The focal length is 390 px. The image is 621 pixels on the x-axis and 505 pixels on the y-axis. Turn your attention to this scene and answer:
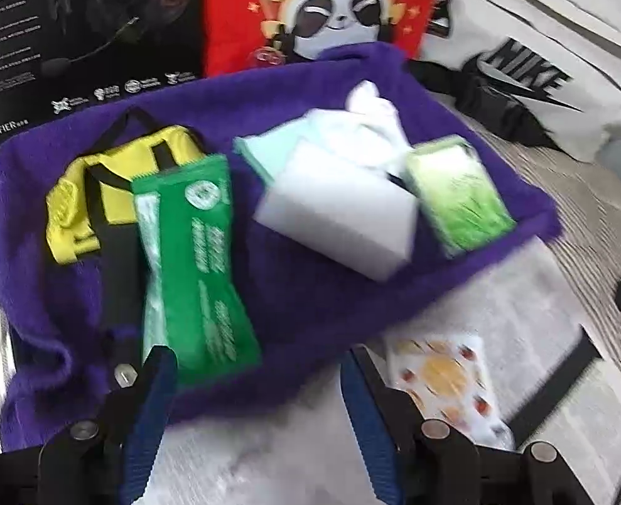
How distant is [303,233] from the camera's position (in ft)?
0.664

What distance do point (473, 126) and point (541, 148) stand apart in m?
0.097

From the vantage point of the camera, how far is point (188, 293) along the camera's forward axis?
0.168 m

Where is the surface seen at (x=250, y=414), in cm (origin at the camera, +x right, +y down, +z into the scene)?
(-2.5, 7.2, 15.9)

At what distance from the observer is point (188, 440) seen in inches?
5.88

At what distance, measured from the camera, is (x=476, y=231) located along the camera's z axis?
0.729 ft

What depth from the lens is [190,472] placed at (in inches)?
5.59

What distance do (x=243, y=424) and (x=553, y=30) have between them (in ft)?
1.455

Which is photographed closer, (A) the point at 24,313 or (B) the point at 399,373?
(A) the point at 24,313

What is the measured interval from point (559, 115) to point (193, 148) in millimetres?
382

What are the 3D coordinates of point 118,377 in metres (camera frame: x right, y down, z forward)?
(-0.087, 0.058, 0.155)

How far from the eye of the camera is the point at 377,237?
196mm

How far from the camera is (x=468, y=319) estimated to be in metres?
0.215

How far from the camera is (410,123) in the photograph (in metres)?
0.313

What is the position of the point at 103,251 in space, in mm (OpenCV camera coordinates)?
(-106, -1, 179)

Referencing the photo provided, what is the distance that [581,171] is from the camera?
371 mm

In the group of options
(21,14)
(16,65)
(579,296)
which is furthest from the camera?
(579,296)

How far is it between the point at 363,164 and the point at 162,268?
147 mm

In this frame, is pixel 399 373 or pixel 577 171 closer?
pixel 399 373

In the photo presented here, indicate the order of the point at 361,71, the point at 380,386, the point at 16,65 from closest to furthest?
the point at 380,386
the point at 16,65
the point at 361,71

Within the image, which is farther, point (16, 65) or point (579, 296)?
point (579, 296)

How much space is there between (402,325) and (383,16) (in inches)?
11.18

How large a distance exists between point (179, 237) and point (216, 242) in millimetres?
19
